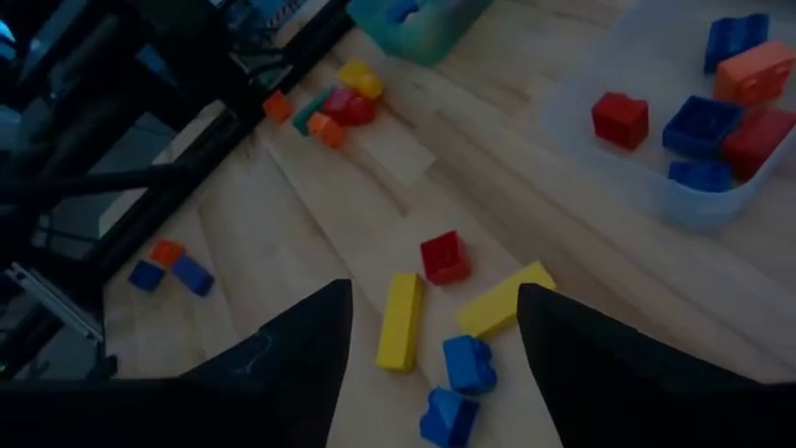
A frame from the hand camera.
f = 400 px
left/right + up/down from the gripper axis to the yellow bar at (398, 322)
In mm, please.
left 14 mm / down 125 mm
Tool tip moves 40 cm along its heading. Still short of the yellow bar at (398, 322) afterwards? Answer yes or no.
no
